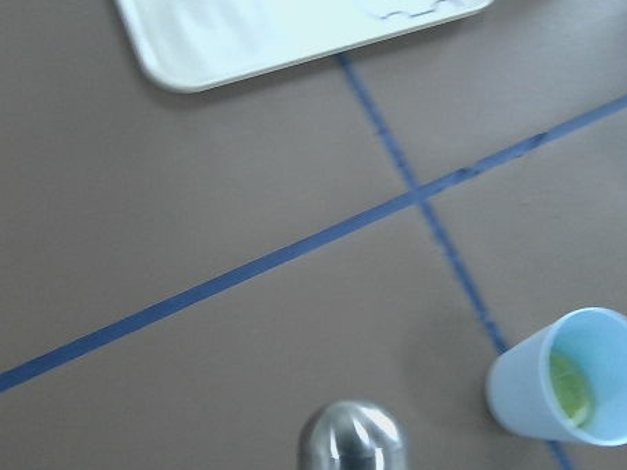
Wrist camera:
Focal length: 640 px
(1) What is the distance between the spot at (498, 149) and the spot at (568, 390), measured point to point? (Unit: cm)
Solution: approximately 19.3 centimeters
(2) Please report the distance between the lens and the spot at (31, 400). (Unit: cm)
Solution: approximately 36.3 centimeters
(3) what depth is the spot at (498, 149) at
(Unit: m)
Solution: approximately 0.510 meters
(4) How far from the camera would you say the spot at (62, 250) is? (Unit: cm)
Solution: approximately 39.7 centimeters
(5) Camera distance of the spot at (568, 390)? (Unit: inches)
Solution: approximately 16.5 inches
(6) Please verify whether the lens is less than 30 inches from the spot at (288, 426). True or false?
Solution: true
